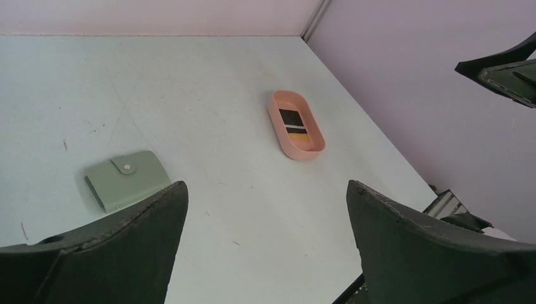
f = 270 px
The wallet is positioned to the gripper's left.
The camera sees the wallet at a depth of 43.0 centimeters.
